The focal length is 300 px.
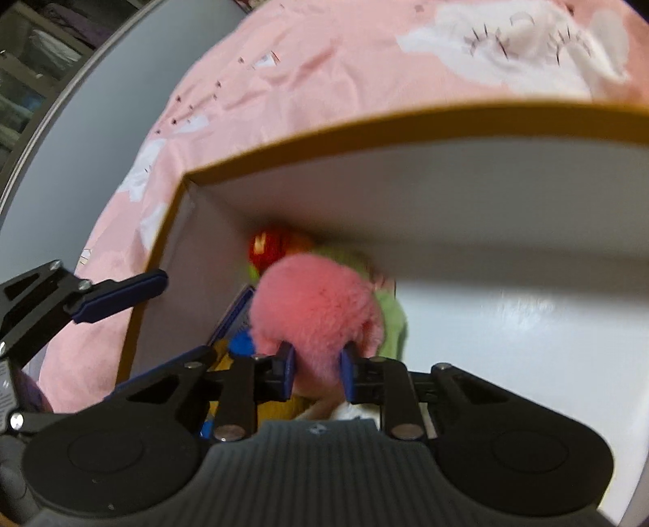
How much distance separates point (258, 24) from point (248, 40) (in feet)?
0.390

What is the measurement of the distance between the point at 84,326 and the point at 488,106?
30.6 cm

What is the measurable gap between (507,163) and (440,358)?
114mm

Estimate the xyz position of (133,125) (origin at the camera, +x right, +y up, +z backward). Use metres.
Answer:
(-0.867, 0.694, -1.101)

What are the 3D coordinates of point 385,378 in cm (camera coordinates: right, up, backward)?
(2.0, -3.1, -8.7)

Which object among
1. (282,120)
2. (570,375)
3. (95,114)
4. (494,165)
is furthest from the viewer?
(95,114)

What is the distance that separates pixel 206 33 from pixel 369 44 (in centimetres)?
169.1

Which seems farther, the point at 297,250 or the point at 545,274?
the point at 297,250

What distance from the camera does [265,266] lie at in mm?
197

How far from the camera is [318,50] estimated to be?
31.3 centimetres

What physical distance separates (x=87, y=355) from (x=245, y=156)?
0.698 feet

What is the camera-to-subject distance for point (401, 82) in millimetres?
204

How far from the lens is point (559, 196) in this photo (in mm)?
90

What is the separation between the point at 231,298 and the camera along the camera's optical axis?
211 millimetres

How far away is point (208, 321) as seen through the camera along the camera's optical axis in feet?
0.645

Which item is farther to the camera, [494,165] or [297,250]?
[297,250]

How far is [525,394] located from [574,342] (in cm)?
3.9

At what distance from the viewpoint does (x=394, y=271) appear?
19.4 cm

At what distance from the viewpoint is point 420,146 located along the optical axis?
3.81 inches

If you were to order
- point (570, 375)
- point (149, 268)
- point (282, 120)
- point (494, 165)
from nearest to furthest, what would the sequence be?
point (494, 165) → point (570, 375) → point (149, 268) → point (282, 120)

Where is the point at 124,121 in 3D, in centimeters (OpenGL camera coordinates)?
(-89.4, 70.2, -106.0)

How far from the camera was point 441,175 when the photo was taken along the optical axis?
0.358 ft

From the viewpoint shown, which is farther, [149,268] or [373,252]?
[373,252]
